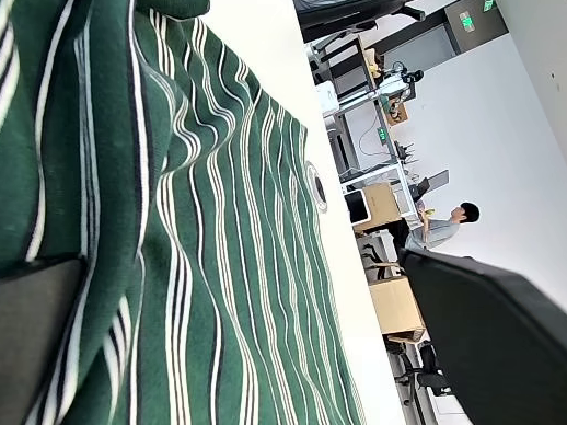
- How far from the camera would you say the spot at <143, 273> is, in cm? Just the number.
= 9.8
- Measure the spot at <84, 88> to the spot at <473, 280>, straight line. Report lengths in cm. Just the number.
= 10.8
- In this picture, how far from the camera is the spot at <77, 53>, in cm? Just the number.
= 9.3
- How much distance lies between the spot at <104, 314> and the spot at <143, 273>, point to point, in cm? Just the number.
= 2.9
